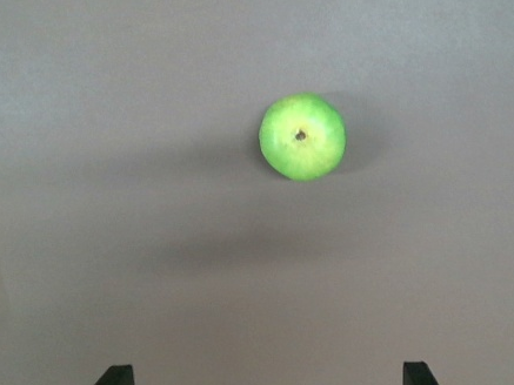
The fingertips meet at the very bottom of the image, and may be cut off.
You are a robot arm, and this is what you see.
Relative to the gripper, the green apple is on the right.
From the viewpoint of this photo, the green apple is 15in away.
